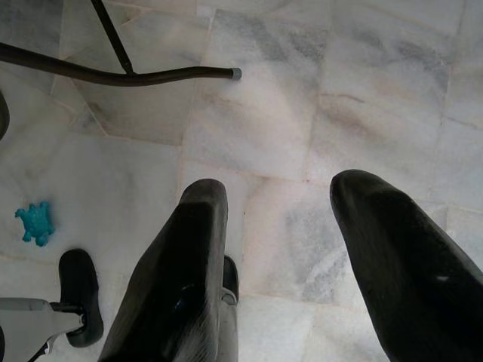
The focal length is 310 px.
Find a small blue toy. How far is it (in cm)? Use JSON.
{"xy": [38, 224], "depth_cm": 63.2}
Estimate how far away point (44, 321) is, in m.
0.452
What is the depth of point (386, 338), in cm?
7.1
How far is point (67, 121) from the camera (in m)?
0.672
